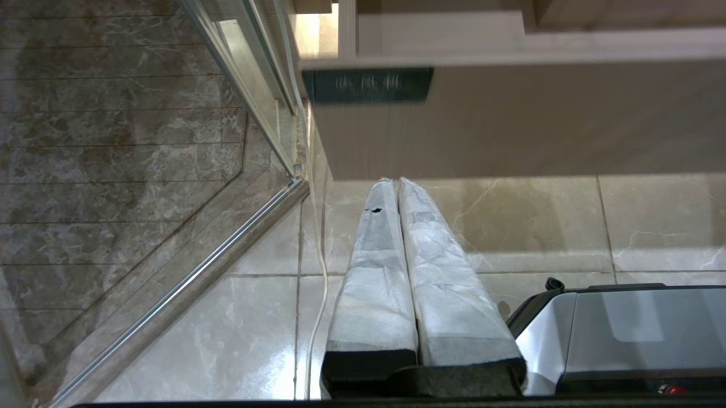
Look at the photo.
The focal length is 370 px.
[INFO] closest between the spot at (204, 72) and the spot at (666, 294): the spot at (666, 294)
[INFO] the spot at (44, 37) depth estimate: 788 millimeters
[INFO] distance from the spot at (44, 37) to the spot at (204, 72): 364 millimeters
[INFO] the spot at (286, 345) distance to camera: 625 millimeters
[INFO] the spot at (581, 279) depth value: 642 millimeters
